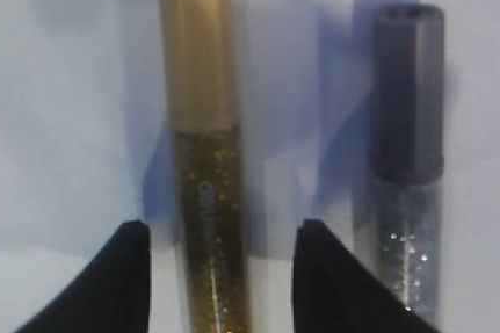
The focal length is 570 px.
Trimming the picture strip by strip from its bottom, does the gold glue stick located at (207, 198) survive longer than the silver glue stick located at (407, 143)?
No
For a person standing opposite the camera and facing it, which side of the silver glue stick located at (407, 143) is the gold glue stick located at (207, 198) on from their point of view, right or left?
Right
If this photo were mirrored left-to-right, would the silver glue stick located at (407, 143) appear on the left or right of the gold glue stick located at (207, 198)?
Left
